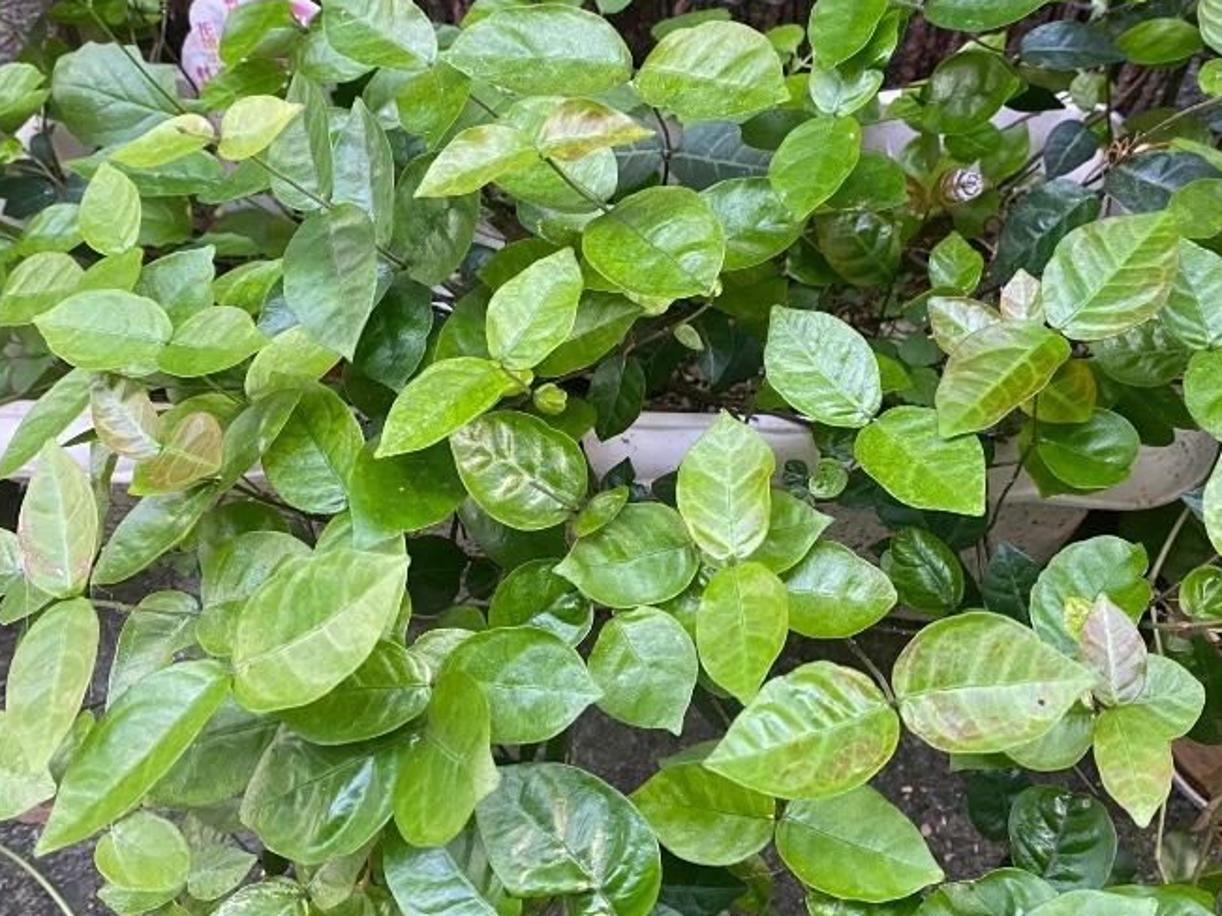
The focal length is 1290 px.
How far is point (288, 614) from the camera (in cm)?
37.9
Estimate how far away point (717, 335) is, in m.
0.580
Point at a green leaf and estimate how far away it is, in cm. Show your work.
Location: (984, 684)
Edge pixels: (890, 680), (1091, 684)
Size in pixels = √((1091 - 890)² + (684 - 680)²) = 201 px
Real size ≈ 6.2 cm
Depth = focal length × real size / size in pixels = 1290 × 6.2 / 201 = 39.8 cm
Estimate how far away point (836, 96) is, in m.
0.519
